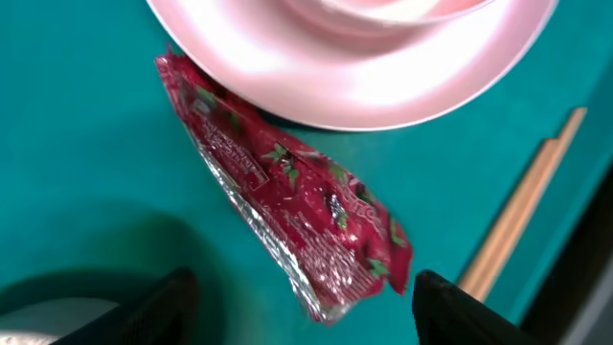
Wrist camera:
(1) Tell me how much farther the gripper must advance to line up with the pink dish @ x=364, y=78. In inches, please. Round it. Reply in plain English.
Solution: The approach-axis offset between the TCP and the pink dish @ x=364, y=78 is 3 in.
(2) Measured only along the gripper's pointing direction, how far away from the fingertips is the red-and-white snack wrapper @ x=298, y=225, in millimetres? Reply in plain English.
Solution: Along where the gripper points, the separation between its tips and the red-and-white snack wrapper @ x=298, y=225 is 30 mm.
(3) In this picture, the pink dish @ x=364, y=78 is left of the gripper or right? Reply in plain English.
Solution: With the gripper as reference, the pink dish @ x=364, y=78 sits to the right.
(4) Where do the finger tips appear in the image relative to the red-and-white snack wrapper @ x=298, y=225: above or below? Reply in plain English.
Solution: In the image, the finger tips are below the red-and-white snack wrapper @ x=298, y=225.
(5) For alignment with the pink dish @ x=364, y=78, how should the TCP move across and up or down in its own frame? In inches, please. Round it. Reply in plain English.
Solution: To center the pink dish @ x=364, y=78 on the tool axis, the gripper moves 1 in to the right and 2 in up.
